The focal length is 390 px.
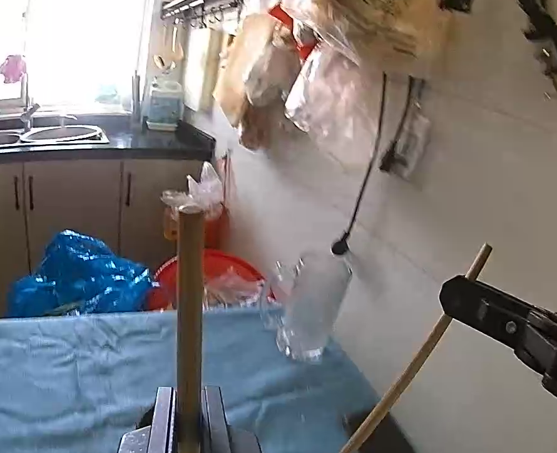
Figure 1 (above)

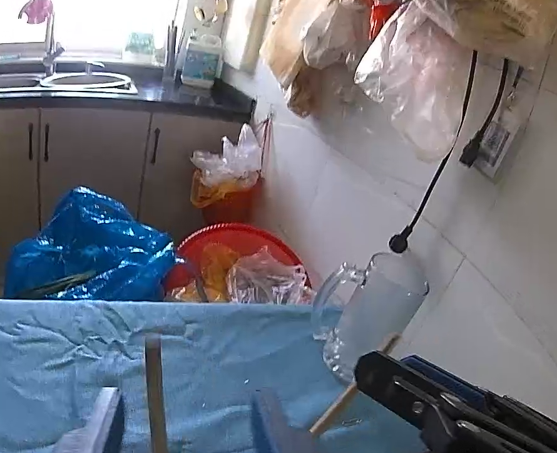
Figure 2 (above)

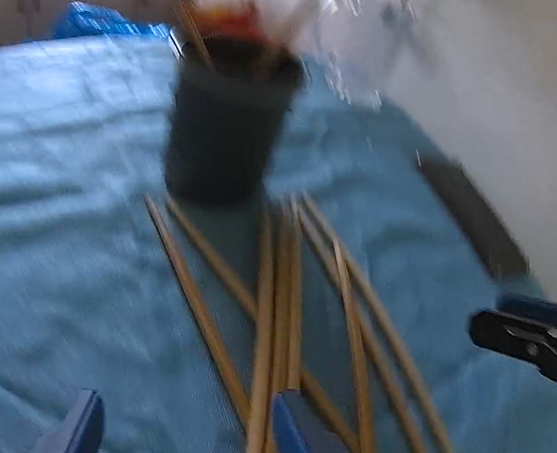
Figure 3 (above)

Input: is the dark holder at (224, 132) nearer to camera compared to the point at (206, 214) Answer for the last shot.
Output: yep
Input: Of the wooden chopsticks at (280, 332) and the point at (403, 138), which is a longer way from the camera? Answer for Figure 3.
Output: the point at (403, 138)
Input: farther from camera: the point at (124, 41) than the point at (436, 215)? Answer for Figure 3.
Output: yep
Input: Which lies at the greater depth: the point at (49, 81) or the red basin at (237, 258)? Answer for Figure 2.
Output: the point at (49, 81)
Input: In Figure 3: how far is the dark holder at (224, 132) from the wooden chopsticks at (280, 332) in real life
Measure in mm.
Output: 116 mm
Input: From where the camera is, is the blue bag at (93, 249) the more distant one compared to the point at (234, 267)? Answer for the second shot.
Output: nope
